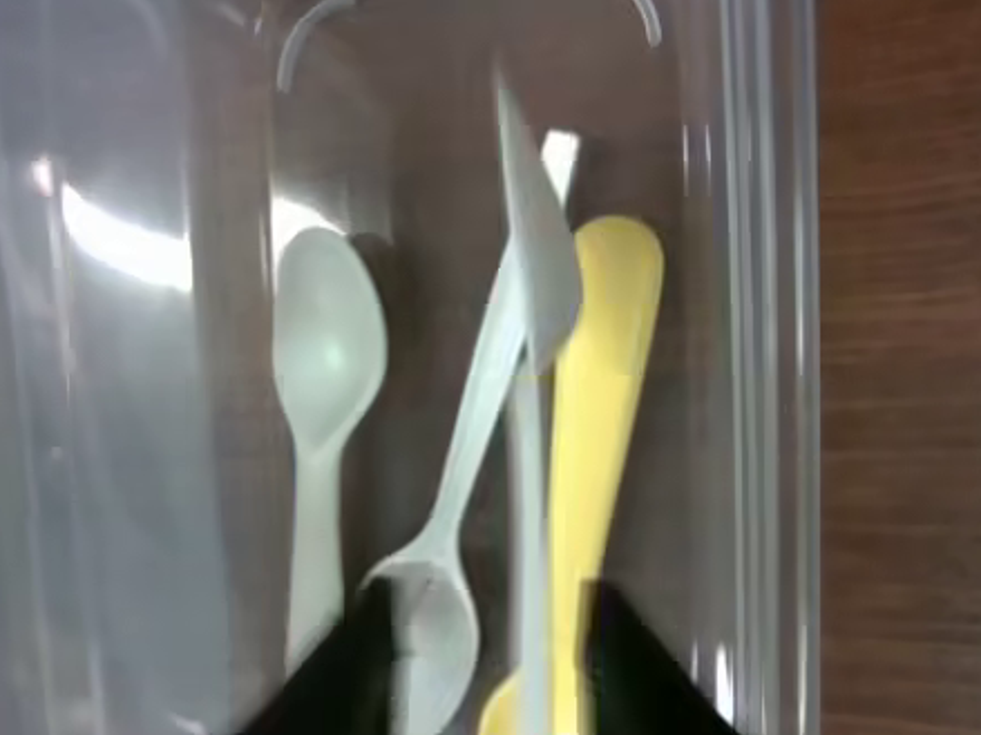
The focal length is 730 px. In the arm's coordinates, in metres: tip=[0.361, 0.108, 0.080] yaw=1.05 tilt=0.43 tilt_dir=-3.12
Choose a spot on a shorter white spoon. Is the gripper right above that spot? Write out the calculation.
Shorter white spoon: pixel (325, 349)
Where the gripper would land: (569, 475)
Error right in the picture: about -0.063 m
Error up in the picture: about 0.028 m
Picture right, in the arm's axes = (cos(yaw), sin(yaw)) = (cos(1.05), sin(1.05)) = (0.498, 0.867)
Picture up, in the arm's axes = (-sin(yaw), cos(yaw)) = (-0.867, 0.498)
Move = error right * picture right + error up * picture up = -0.063 * (0.498, 0.867) + 0.028 * (-0.867, 0.498) = (-0.056, -0.041) m
New position = tip + move = (0.361, 0.108) + (-0.056, -0.041) = (0.305, 0.067) m
Length of the move = sqrt((-0.056)^2 + (-0.041)^2) = 0.069 m
Lined up (within 0.02 m)? 0.069 >= 0.02, so no
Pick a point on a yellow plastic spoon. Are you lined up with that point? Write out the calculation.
Yellow plastic spoon: pixel (604, 396)
Where the gripper would land: (569, 475)
Error right in the picture: about 0.007 m
Error up in the picture: about 0.019 m
Picture right, in the arm's axes = (cos(yaw), sin(yaw)) = (cos(1.05), sin(1.05)) = (0.498, 0.867)
Picture up, in the arm's axes = (-sin(yaw), cos(yaw)) = (-0.867, 0.498)
Move = error right * picture right + error up * picture up = 0.007 * (0.498, 0.867) + 0.019 * (-0.867, 0.498) = (-0.013, 0.016) m
New position = tip + move = (0.361, 0.108) + (-0.013, 0.016) = (0.348, 0.124) m
Length of the move = sqrt((-0.013)^2 + 0.016^2) = 0.021 m
Lined up (within 0.02 m)? 0.021 >= 0.02, so no
